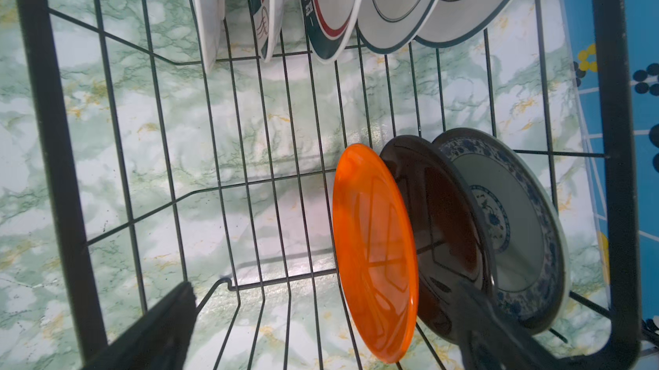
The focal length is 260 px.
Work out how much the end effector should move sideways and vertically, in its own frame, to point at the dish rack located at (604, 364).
right 6.4 inches, down 3.3 inches

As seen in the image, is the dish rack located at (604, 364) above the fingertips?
no

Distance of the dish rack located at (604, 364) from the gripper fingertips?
7.3 inches

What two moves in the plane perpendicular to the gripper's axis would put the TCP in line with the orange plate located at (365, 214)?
right 1.5 inches, down 1.9 inches

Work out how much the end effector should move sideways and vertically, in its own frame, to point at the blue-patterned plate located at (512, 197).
right 5.6 inches, down 1.2 inches

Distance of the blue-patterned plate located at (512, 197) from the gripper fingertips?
6.8 inches

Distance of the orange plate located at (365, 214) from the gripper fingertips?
4.7 inches

